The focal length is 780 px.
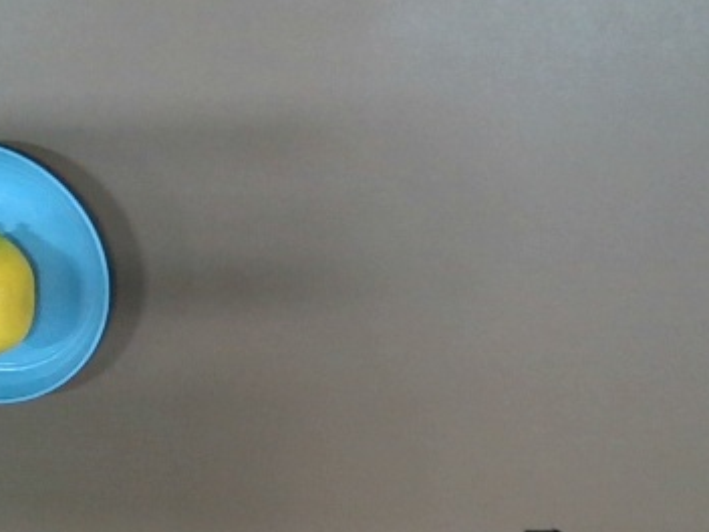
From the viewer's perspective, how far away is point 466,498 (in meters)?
0.60

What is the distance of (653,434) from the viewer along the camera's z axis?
0.58m

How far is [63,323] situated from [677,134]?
45.4 cm

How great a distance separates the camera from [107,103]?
54.2 centimetres

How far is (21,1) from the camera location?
527 mm

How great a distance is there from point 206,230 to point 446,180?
0.17m

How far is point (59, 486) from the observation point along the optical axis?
2.062 feet

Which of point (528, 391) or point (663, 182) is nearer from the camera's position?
point (663, 182)

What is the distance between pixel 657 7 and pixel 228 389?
402 millimetres

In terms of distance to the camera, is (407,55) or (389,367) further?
(389,367)

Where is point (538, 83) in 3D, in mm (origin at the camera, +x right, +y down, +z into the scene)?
(122, -121, 517)

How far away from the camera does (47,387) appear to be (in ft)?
1.88

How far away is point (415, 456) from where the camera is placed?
1.959 feet

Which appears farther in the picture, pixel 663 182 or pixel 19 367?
pixel 19 367

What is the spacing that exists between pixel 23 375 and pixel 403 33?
1.229 feet

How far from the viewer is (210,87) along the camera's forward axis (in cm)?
53.4

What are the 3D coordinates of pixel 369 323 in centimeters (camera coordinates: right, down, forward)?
(1.1, 4.2, 57.1)

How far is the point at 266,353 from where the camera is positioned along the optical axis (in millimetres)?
584

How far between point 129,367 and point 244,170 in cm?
18.0

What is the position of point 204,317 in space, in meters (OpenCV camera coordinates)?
(-0.112, 0.038, 0.580)

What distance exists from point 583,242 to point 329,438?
238 mm
